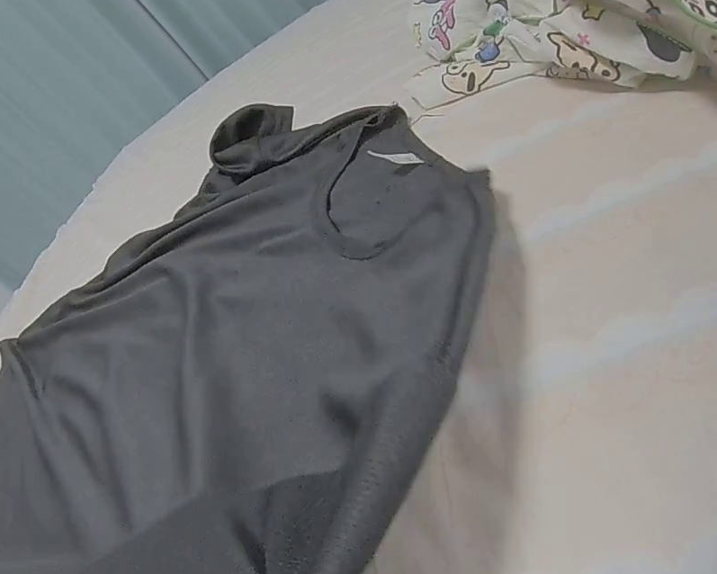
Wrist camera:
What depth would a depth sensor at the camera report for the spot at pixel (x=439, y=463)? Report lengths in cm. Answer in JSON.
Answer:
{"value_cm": 15.5}
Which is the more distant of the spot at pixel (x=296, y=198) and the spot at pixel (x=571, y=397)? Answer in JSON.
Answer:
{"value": "spot at pixel (x=296, y=198)"}
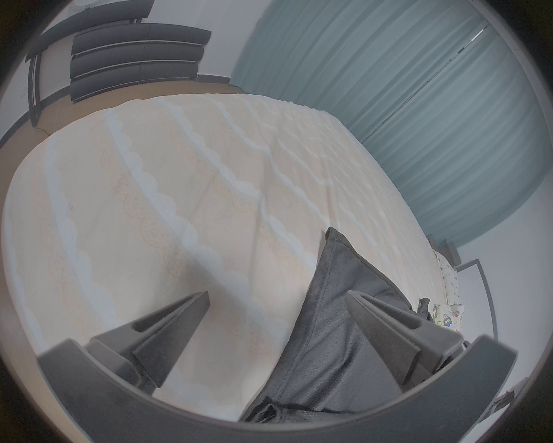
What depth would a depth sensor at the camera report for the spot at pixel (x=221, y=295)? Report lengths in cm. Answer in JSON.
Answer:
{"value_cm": 9.7}
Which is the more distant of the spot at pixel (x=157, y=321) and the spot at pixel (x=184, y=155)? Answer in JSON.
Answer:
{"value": "spot at pixel (x=184, y=155)"}
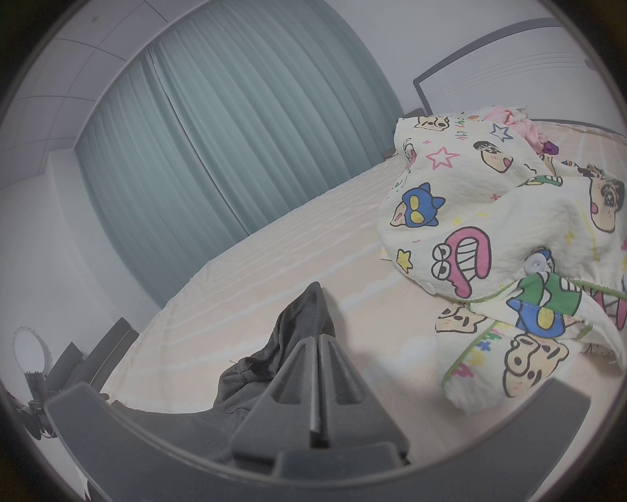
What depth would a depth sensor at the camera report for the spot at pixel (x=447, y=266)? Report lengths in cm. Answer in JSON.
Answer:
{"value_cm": 9.8}
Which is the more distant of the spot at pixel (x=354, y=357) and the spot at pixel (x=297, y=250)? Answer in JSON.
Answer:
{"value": "spot at pixel (x=297, y=250)"}
